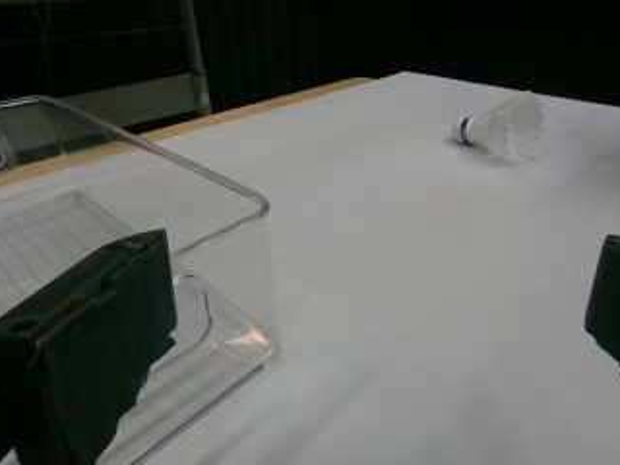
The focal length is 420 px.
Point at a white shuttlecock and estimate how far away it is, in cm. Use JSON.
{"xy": [504, 130], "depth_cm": 38.2}
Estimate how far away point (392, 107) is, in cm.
53.3
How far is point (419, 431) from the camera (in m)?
0.165
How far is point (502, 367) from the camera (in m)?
0.191
